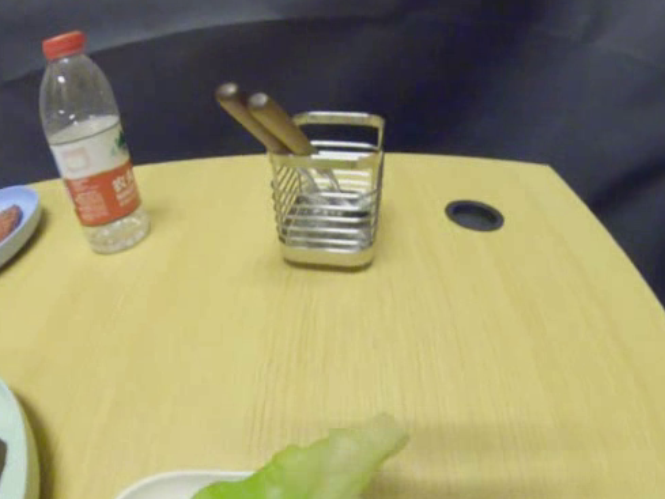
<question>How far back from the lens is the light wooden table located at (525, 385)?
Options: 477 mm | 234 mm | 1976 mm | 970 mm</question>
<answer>234 mm</answer>
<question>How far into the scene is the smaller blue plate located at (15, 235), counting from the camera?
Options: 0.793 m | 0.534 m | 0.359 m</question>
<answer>0.359 m</answer>
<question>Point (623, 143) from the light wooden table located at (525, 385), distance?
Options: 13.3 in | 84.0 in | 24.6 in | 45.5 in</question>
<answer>24.6 in</answer>
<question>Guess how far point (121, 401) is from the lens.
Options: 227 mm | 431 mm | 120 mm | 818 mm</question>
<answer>227 mm</answer>
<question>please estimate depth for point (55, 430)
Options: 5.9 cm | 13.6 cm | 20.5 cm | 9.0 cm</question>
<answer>20.5 cm</answer>
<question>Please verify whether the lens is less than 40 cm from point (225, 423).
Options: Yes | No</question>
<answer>Yes</answer>
